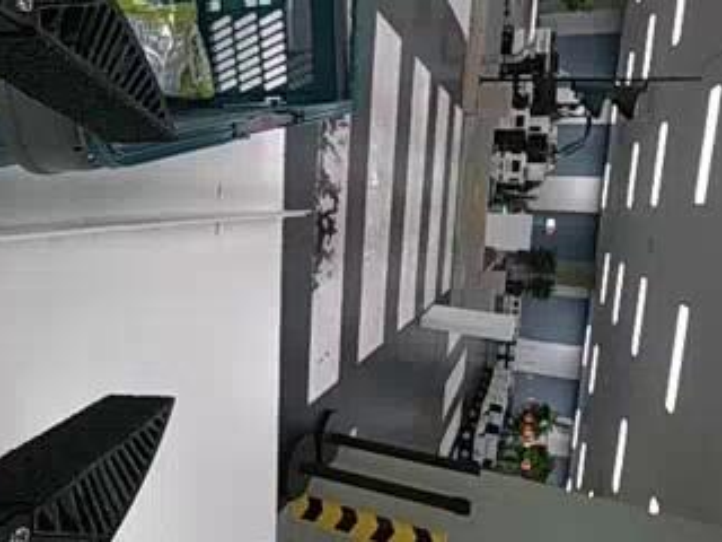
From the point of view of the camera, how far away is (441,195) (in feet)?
17.356

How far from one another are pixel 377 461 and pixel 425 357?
8.100ft

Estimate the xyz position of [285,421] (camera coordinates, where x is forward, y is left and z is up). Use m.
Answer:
(2.382, 0.370, -0.733)

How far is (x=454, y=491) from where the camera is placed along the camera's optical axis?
2723 millimetres

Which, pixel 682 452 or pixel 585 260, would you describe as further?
pixel 585 260

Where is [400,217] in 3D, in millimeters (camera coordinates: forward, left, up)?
(3929, -313, 425)

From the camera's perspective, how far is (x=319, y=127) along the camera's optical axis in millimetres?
2414

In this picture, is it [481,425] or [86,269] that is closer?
[86,269]

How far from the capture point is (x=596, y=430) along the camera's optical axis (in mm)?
9965

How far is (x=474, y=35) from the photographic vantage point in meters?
6.007

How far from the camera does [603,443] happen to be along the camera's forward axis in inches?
359.65

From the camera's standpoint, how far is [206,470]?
549 millimetres

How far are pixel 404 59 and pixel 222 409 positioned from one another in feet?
11.676

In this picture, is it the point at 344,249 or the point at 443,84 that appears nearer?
the point at 344,249

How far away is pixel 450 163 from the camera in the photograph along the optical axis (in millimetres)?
5647

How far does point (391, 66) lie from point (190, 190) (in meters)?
3.166

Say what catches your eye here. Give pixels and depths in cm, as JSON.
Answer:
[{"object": "green bag", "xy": [181, 53], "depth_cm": 40.5}]

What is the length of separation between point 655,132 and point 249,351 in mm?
9023
